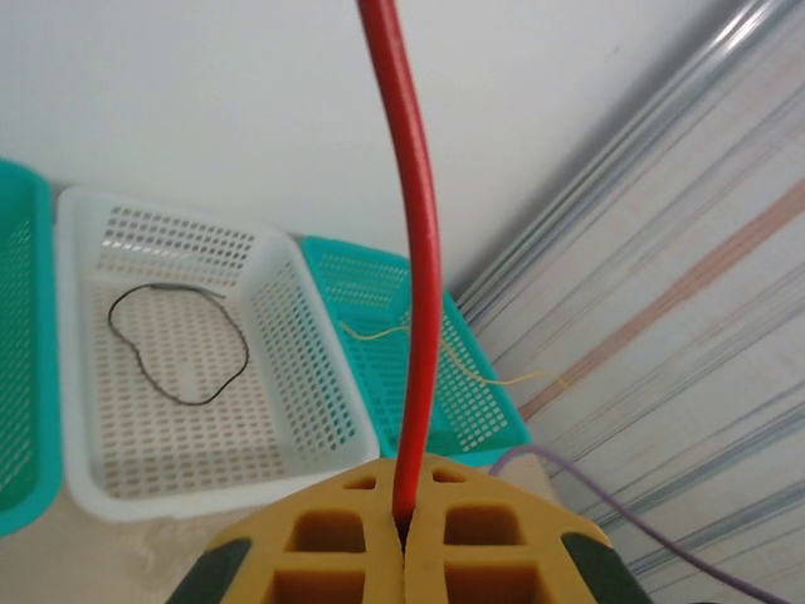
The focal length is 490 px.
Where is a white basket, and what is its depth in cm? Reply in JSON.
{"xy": [289, 424], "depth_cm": 55.0}
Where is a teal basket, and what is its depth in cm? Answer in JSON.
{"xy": [29, 346], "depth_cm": 36.4}
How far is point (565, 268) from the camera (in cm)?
91.1
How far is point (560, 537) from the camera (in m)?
0.062
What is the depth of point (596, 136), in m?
0.894
